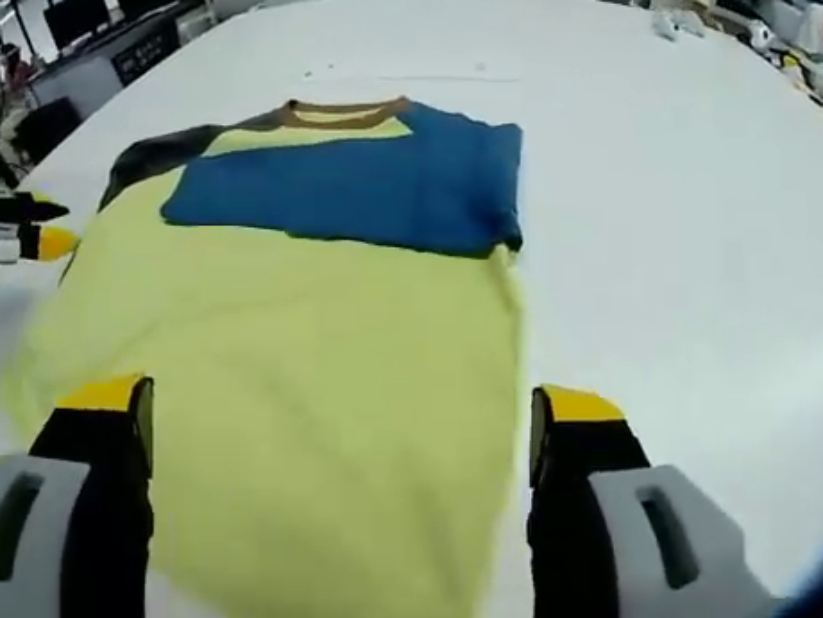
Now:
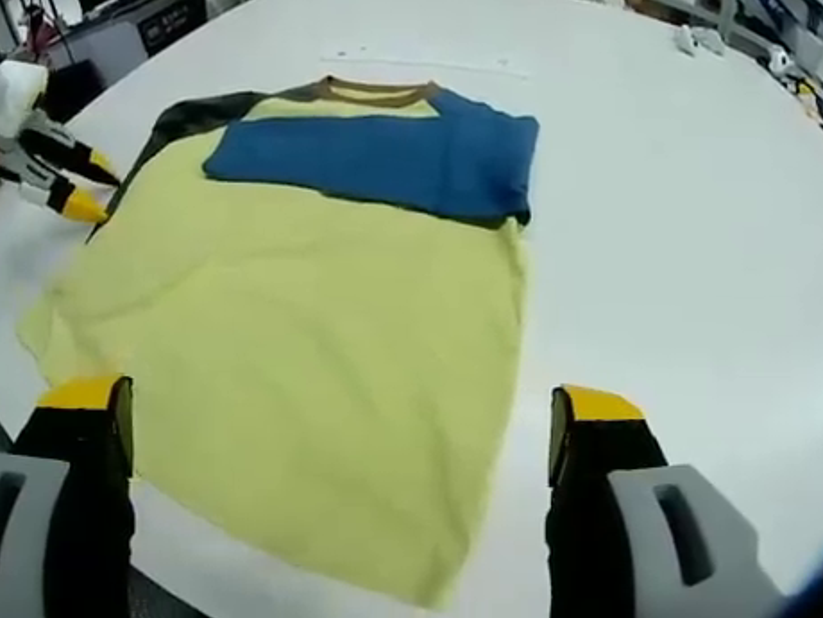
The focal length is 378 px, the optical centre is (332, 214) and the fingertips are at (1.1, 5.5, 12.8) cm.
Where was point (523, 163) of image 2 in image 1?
[508, 179]
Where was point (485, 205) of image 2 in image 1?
[469, 232]
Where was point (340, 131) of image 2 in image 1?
[305, 161]
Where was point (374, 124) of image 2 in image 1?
[341, 149]
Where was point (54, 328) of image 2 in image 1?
[23, 394]
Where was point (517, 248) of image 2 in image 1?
[510, 280]
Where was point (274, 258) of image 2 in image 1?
[236, 311]
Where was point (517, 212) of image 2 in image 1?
[507, 238]
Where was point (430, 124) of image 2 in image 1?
[401, 144]
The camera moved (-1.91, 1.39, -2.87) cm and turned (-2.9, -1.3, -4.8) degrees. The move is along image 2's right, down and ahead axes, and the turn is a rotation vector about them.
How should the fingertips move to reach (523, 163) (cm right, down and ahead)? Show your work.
Match in image 1: (508, 179)
Lens distortion: too large to triangulate
Estimated depth ≈ 27.5 cm
Right of the camera ≈ 15.4 cm
Down from the camera ≈ -4.1 cm
Offset = (right, down, depth) - fingertips = (15.4, -4.1, 27.5) - (1.1, 5.5, 12.8) = (14.3, -9.6, 14.7) cm
Would the fingertips close on that exact spot? no
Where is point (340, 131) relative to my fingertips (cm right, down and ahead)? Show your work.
Match in image 1: (305, 161)
Lens distortion: small
With the camera's turn undone = (305, 161) rotated by (2.9, 1.3, 4.8) degrees = (319, 140)
Shift in x = 319 - 340 = -21 px
Pixels from centre = 319 - 332 = -13 px
Depth = (focal length * move right - pixels from centre * move ahead) / shift = (378 * (-1.91) - (-13) * (-2.87)) / (-21) = (-721.98 - 37.31) / (-21) = -759.29 / (-21) = 36.2 cm
Right of the camera ≈ 0.8 cm
Down from the camera ≈ -8.1 cm
Offset = (right, down, depth) - fingertips = (0.8, -8.1, 36.2) - (1.1, 5.5, 12.8) = (-0.3, -13.6, 23.4) cm
Would the fingertips close on that exact spot? no
